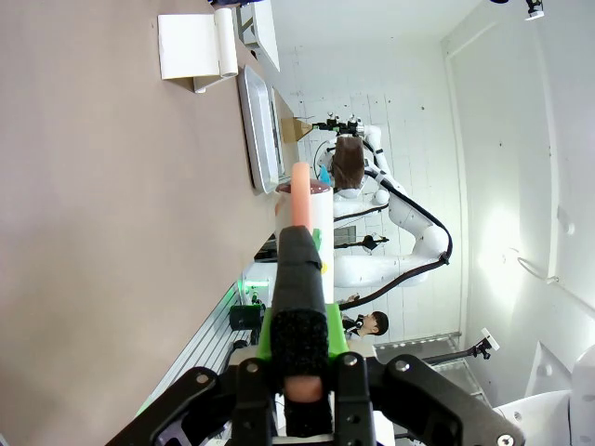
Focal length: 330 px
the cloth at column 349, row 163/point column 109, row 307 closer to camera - Point column 109, row 307.
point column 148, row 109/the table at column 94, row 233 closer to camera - The table at column 94, row 233.
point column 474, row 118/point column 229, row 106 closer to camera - Point column 229, row 106.
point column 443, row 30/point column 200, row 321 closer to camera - Point column 200, row 321.
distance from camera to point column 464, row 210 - 388 cm.
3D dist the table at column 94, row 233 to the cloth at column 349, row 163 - 77 cm.
